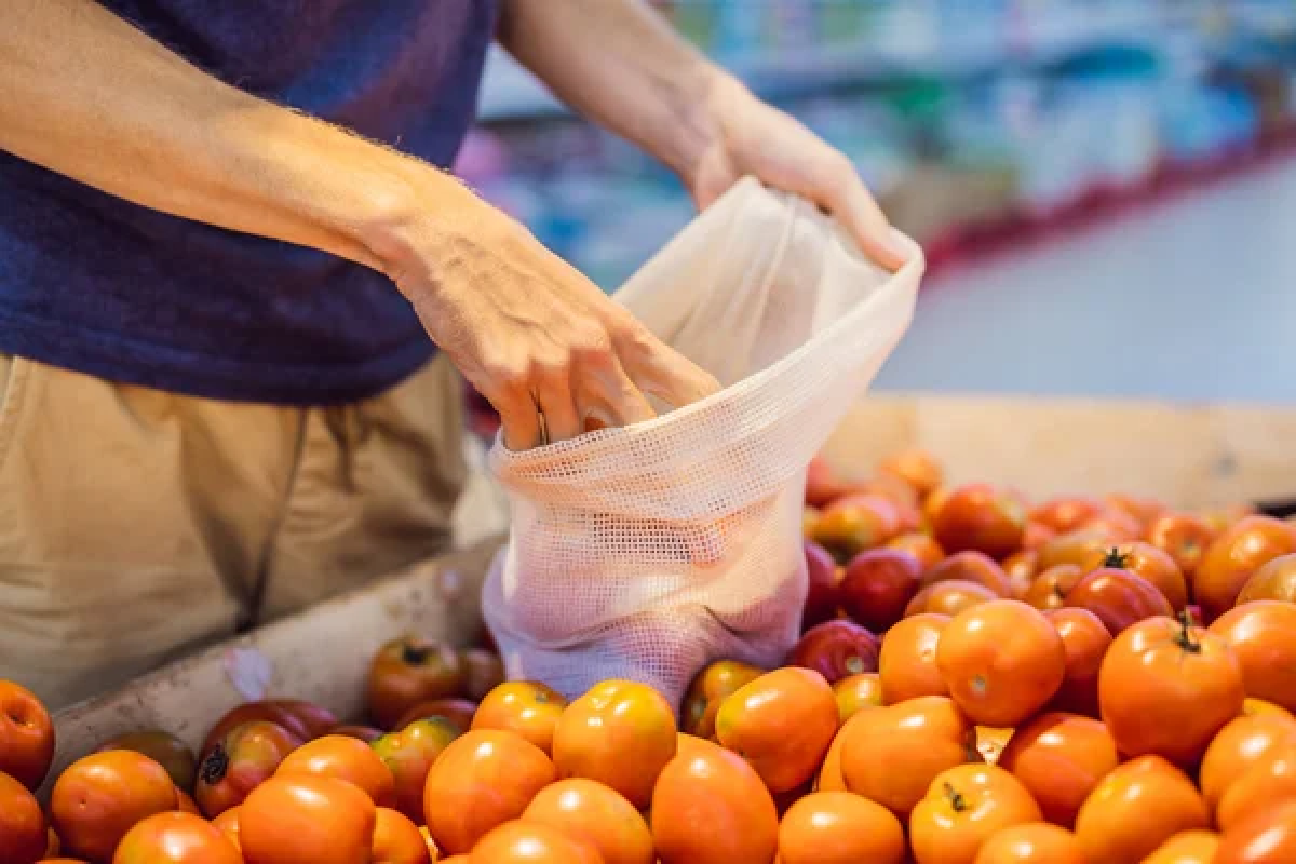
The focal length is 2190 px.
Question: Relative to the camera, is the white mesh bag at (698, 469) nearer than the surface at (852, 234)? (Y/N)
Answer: Y

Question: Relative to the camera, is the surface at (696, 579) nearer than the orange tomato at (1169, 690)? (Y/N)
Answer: N

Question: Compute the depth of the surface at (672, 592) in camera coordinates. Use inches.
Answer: 39 in

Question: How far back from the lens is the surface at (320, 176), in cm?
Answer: 93 cm

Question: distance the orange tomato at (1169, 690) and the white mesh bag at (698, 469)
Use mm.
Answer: 231 mm

